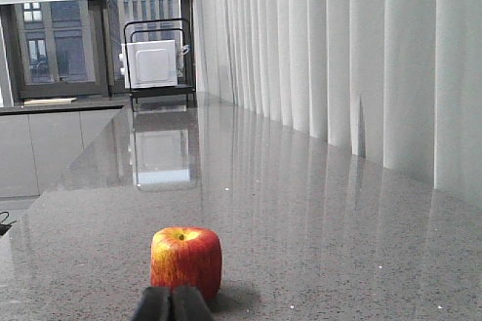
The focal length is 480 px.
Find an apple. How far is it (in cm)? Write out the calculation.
Position in the image: (186, 255)
Endpoints: (152, 261), (221, 263)
Apparent size = sqrt((221 - 152)^2 + (263 - 261)^2) = 69 px
Actual size: about 6.1 cm
Depth = focal length * actual size / apparent size = 480 * 6.1 / 69 = 42.4 cm
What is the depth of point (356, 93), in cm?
107.7
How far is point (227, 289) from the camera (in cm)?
46.5
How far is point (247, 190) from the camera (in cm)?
83.9
